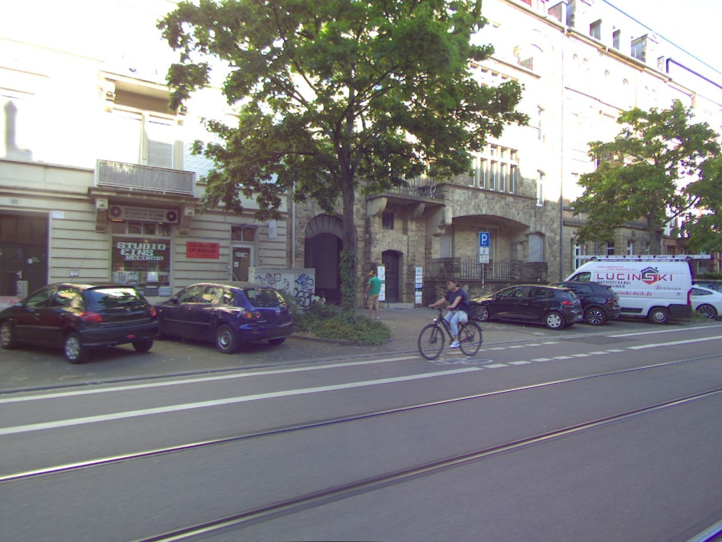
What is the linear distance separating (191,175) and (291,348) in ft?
28.0

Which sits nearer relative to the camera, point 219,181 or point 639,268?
point 219,181

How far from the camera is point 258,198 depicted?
50.8ft

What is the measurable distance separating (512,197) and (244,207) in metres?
14.7

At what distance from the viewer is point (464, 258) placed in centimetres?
2428

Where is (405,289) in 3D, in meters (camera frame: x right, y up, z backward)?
(2.08, -0.84, -21.32)

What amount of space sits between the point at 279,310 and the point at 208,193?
18.6 ft

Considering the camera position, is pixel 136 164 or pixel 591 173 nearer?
pixel 136 164

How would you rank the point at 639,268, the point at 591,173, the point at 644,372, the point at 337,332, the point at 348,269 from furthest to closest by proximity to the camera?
the point at 591,173 > the point at 639,268 > the point at 348,269 > the point at 337,332 > the point at 644,372

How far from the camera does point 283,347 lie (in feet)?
32.1

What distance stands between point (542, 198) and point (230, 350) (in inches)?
956

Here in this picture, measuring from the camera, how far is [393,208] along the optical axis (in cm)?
2157

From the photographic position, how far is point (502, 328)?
562 inches

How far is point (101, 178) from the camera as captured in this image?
13.6 meters

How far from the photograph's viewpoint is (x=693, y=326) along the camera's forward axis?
51.1ft

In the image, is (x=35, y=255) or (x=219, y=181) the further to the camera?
(x=35, y=255)

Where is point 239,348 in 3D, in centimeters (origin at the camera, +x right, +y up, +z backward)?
(-264, -160, -949)

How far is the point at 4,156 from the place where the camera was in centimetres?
1295

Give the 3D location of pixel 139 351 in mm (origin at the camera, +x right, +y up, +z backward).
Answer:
(-4484, -1553, -8735)

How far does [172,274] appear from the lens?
15.8 meters

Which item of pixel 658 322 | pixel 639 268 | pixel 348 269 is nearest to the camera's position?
pixel 348 269

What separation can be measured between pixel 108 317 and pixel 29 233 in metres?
9.50

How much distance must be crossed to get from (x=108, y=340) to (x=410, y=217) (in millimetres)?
15699
